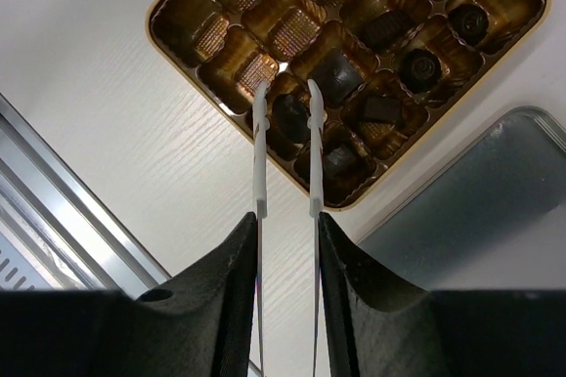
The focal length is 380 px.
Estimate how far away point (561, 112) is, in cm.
26.3
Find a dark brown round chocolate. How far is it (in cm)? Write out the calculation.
Pixel: (468, 19)
Edges: (456, 8), (484, 35)
Size in pixels = sqrt((484 - 456)^2 + (35 - 8)^2) = 39 px
Physical size: about 2.5 cm
Distance from the camera = focal length * physical size / size in pixels = 380 * 2.5 / 39 = 24.4 cm
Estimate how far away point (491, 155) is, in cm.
27.2
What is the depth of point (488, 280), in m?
0.284
